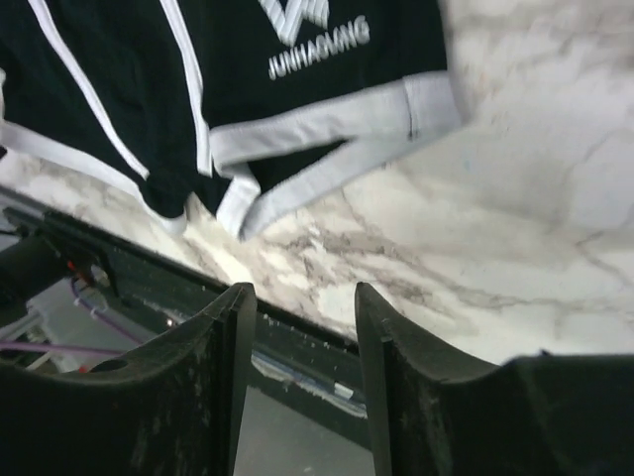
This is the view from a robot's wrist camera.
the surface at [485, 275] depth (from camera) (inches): 7
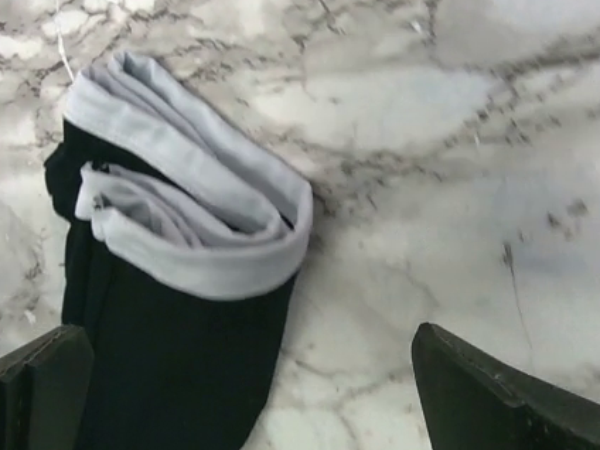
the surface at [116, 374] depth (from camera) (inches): 9
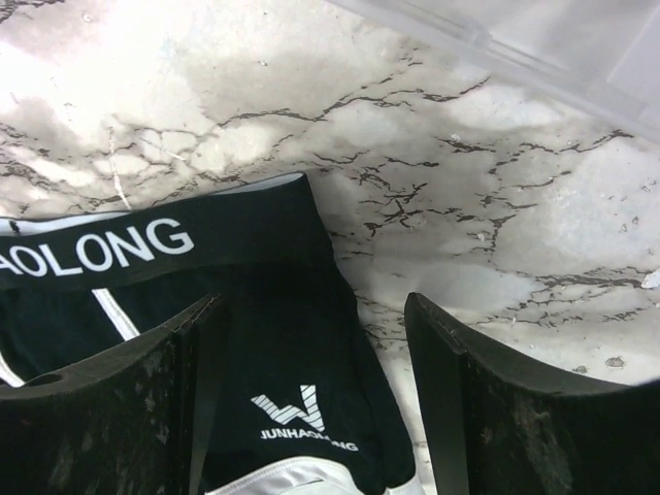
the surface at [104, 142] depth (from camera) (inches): 6
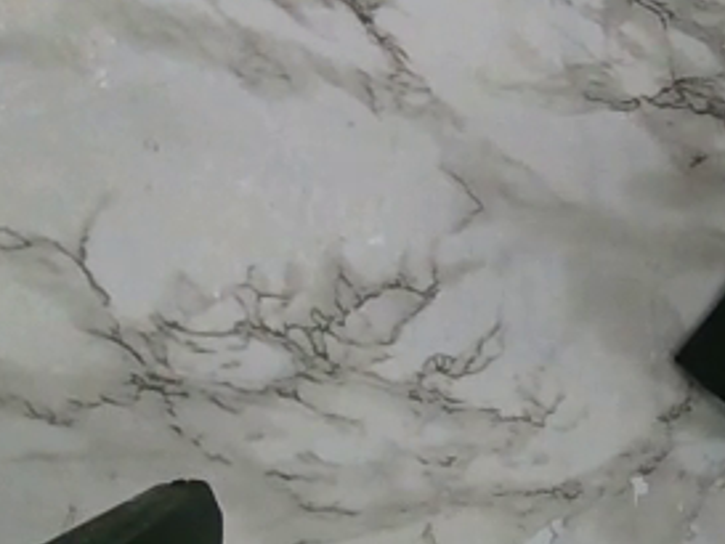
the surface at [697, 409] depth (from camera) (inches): 13
